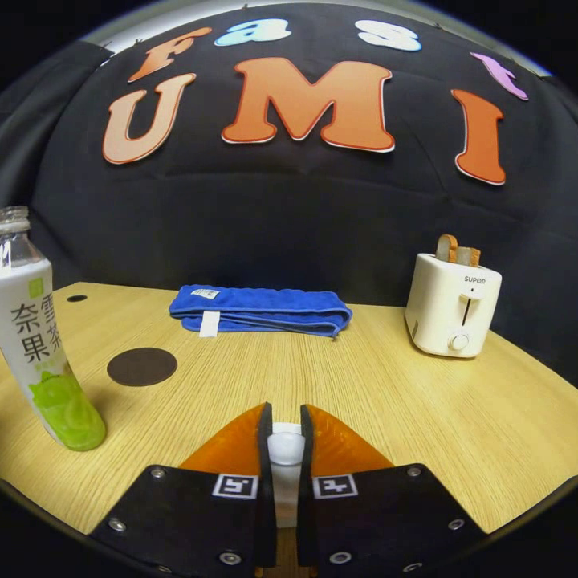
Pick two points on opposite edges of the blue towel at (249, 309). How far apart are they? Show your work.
Real size ≈ 37.3 cm
Edges: (169, 306), (351, 314)
Apparent size = sqrt((351 - 169)^2 + (314 - 306)^2) = 182 px
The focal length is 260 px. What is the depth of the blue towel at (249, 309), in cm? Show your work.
Depth = focal length * real size / apparent size = 260 * 37.3 / 182 = 53.3 cm
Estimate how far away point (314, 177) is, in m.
0.520
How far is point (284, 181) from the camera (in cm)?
53.1
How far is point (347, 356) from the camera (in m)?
0.383
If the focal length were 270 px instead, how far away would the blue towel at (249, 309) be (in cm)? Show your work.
Depth = focal length * real size / apparent size = 270 * 37.3 / 182 = 55.3 cm
